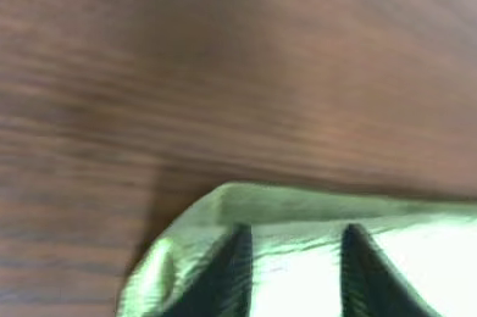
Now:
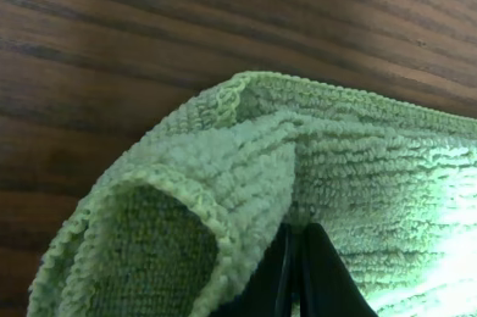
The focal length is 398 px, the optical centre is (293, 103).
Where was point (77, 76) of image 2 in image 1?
[140, 193]
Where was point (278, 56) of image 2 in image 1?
[235, 173]
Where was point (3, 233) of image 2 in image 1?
[108, 268]
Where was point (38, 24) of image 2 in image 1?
[125, 171]
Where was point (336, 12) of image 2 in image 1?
[266, 145]
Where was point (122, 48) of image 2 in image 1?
[160, 177]
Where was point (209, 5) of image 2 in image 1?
[199, 152]
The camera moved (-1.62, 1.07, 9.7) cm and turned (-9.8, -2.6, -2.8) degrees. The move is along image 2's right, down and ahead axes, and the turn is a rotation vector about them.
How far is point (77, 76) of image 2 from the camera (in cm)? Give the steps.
In image 1: (140, 193)
Lens distortion: small
With the camera's turn undone = (140, 193) rotated by (9.8, 2.6, 2.8) degrees = (161, 116)
Disparity in x = 161 − 77 = 84 px
Pixels from centre = 161 − 293 = -132 px
Depth = (focal length × move right − pixels from centre × move ahead) ÷ disparity = (398 × (-1.62) − (-132) × 9.7) ÷ 84 = (-644.76 − (-1280.4)) ÷ 84 = 635.64 ÷ 84 = 7.6 cm
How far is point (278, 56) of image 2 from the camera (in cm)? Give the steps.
In image 1: (235, 173)
Lens distortion: small
With the camera's turn undone = (235, 173) rotated by (9.8, 2.6, 2.8) degrees = (252, 102)
Disparity in y = 102 − 56 = 46 px
Pixels from centre = 102 − 103 = -1 px
Depth = (focal length × move down − pixels from centre × move ahead) ÷ disparity = (398 × 1.07 − (-1) × 9.7) ÷ 46 = (425.86 − (-9.7)) ÷ 46 = 435.56 ÷ 46 = 9.5 cm
